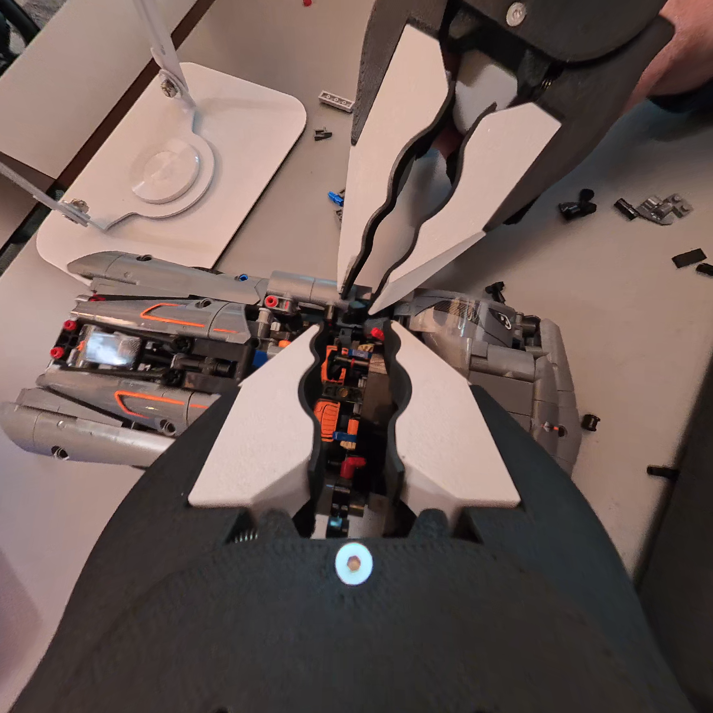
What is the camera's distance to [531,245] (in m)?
0.209

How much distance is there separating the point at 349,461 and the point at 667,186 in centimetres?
28.2

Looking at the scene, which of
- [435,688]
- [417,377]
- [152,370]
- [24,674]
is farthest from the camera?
[24,674]

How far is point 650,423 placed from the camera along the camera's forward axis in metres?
0.176

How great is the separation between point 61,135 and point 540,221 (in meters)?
0.439

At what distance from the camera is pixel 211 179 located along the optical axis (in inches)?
9.76

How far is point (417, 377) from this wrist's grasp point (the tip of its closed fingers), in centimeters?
6.2

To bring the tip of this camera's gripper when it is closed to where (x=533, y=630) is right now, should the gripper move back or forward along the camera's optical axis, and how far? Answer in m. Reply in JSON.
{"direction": "back", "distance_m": 0.109}

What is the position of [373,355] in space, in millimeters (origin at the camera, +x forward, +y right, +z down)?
(152, 9, 0)

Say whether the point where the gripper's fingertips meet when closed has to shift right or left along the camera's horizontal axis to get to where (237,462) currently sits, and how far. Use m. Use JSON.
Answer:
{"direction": "left", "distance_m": 0.028}

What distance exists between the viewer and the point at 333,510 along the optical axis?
139mm

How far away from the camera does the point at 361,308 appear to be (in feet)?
0.529

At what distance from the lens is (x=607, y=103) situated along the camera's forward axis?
0.100 meters

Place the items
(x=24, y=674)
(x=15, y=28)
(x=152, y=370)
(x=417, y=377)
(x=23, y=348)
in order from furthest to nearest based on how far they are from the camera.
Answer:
(x=15, y=28), (x=23, y=348), (x=24, y=674), (x=152, y=370), (x=417, y=377)

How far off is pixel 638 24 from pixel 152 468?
0.183m

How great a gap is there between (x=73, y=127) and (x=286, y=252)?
0.879 ft

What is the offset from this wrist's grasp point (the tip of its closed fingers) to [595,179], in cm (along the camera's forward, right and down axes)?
(6.2, 17.0, -11.1)

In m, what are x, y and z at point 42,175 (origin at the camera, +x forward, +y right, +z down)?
(0.280, -0.294, -0.169)

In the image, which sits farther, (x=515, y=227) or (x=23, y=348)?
(x=23, y=348)

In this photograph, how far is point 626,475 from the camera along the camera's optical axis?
6.77 inches

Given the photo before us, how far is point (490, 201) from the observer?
119 mm

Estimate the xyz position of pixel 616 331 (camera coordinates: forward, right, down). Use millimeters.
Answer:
(190, 165, -16)

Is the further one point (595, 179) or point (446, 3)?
point (595, 179)

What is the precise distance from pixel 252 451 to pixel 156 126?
0.339m

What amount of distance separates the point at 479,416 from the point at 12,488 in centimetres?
32.1

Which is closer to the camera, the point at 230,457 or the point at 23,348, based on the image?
the point at 230,457

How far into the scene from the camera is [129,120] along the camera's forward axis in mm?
276
